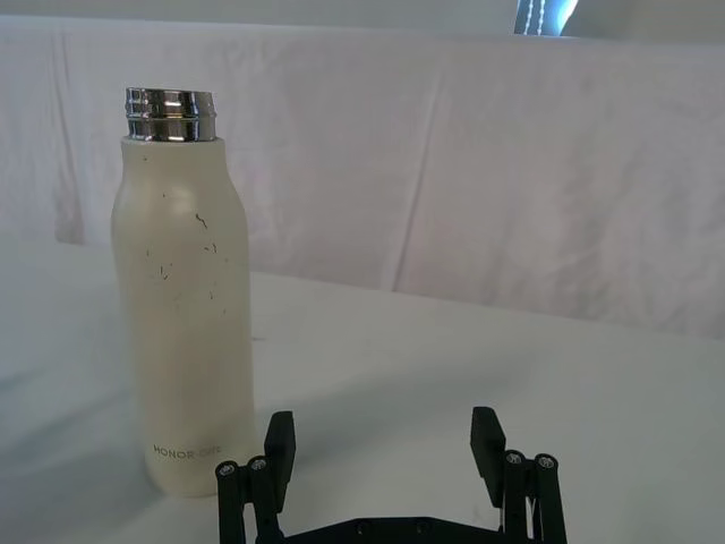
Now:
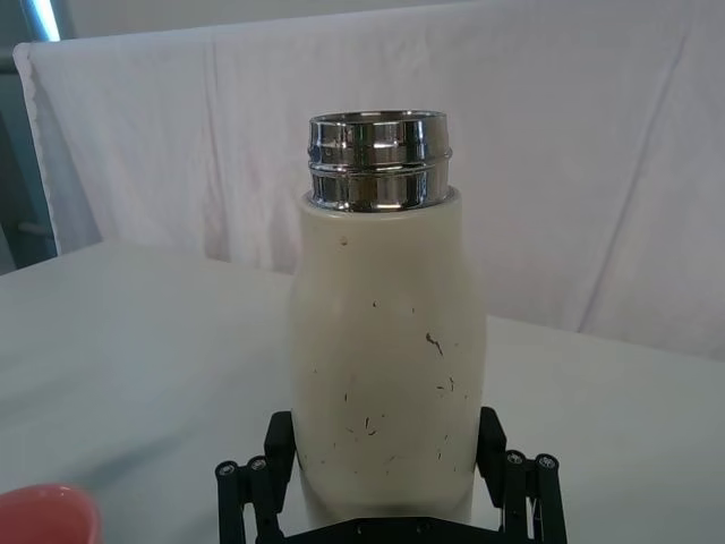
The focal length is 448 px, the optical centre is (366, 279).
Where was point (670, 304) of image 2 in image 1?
[452, 266]
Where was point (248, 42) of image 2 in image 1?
[99, 37]
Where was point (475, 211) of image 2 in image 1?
[307, 195]
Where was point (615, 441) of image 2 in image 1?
[394, 352]
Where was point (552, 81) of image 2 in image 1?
[358, 93]
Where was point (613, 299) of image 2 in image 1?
[414, 265]
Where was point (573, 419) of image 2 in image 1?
[368, 342]
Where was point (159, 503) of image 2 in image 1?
[8, 418]
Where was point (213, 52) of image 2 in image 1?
[62, 42]
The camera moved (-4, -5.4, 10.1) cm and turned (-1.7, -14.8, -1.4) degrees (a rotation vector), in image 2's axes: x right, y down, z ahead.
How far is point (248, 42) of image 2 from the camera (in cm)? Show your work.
Same point in image 1: (99, 37)
Lens distortion: small
Corrected for the turn = (99, 37) rotated by (1.7, 14.8, 1.4) degrees = (240, 42)
Disparity in x = 240 - 248 = -8 px, too small to triangulate
Depth ~ 54.1 cm
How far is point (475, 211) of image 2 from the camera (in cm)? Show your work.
Same point in image 1: (307, 195)
Lens distortion: small
Corrected for the turn = (307, 195) rotated by (1.7, 14.8, 1.4) degrees = (426, 181)
Disparity in x = 426 - 475 = -49 px
Pixels from centre = 426 - 366 = 60 px
Depth = (focal length * move right - pixels from centre * move ahead) / disparity = (448 * (-4) - 60 * 10.1) / (-49) = (-1792 - 606) / (-49) = -2398 / (-49) = 48.9 cm
